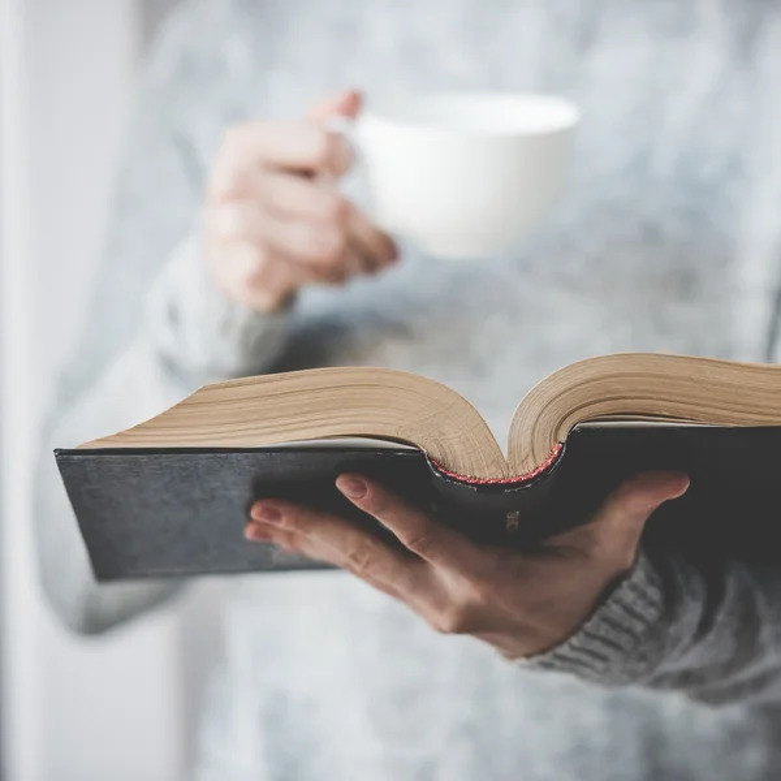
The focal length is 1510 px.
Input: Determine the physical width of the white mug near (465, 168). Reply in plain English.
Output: It's about 9 centimetres across.
